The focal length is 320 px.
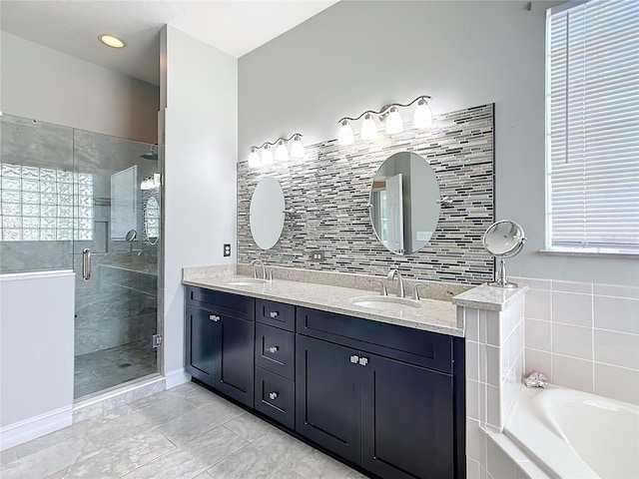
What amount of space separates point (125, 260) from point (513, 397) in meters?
3.28

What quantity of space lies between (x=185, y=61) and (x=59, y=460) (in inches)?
118

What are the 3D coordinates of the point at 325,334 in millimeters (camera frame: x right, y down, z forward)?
(36, 535, 1772)

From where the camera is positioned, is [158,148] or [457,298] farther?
[158,148]

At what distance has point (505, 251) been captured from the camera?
5.11 feet

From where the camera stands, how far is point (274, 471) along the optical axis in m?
1.68

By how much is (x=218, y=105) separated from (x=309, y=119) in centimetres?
103

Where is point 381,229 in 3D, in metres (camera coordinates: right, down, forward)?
(0.43, -0.07, 2.17)

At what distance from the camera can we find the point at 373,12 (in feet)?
7.23

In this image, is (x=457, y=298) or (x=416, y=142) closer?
(x=457, y=298)

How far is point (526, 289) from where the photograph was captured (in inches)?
62.4

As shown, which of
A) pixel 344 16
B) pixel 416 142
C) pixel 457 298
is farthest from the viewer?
pixel 344 16

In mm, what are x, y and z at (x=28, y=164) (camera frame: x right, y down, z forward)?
(-2554, -661, 2771)

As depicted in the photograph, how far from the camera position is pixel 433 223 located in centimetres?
194

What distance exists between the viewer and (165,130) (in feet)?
8.70

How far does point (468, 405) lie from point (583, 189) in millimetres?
1133

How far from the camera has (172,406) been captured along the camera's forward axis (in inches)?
92.4

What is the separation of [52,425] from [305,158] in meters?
2.55

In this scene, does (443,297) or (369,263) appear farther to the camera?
(369,263)

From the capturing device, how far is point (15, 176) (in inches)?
107

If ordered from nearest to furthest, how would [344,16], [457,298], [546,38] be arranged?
1. [457,298]
2. [546,38]
3. [344,16]

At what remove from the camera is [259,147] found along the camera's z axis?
3.00 meters

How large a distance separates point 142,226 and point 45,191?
0.89m
